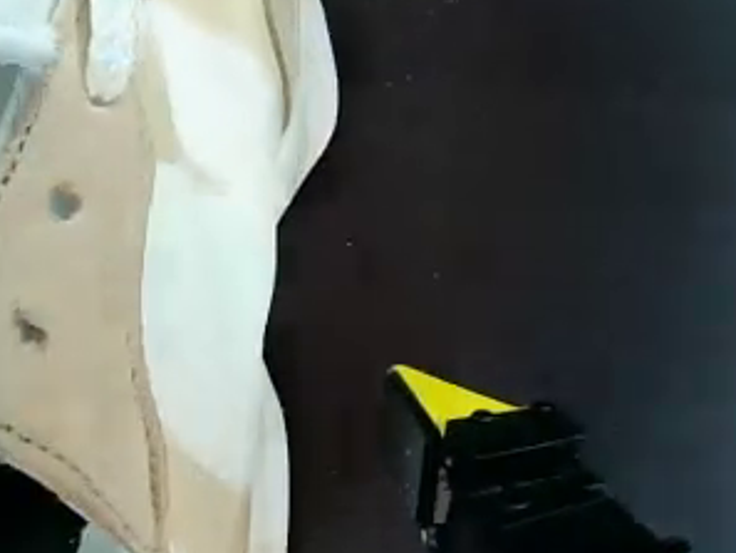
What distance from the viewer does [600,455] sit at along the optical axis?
15.9 cm

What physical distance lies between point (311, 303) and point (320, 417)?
1.38 inches

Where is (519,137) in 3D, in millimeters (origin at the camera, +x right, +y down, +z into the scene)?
(47, -39, 149)

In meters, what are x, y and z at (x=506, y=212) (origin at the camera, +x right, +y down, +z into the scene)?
(0.041, -0.018, 0.150)

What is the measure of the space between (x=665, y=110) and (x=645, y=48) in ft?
0.07

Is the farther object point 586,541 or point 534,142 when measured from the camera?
point 534,142

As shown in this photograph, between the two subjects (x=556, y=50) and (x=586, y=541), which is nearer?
(x=586, y=541)

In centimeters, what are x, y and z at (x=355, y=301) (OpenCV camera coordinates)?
(-0.3, 0.7, 15.0)

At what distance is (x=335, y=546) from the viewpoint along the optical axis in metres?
0.16

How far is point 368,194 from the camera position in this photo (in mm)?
148

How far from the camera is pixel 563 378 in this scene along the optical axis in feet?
0.51

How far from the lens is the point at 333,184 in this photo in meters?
0.15

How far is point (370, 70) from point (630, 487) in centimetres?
16.9

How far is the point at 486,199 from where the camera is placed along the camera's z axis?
15.0 centimetres

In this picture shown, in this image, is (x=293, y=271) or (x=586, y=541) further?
(x=293, y=271)

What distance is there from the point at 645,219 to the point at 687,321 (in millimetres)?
40

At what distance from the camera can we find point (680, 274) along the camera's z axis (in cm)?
15.6

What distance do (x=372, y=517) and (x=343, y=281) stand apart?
0.08 metres

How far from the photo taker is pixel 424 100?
0.15m

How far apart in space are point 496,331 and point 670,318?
0.07m

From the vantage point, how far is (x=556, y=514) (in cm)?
7.0
